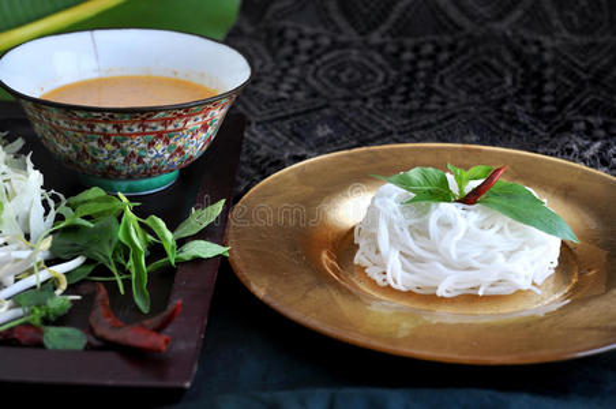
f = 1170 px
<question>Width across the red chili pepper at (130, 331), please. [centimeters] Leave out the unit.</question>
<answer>1.0</answer>
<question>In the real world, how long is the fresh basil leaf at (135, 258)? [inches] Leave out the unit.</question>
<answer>2.1</answer>
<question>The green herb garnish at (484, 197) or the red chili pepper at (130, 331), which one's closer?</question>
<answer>red chili pepper</answer>
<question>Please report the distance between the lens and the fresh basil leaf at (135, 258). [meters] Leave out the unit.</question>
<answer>0.620</answer>
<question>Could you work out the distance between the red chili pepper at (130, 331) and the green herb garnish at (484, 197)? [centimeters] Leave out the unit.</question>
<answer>21.9</answer>
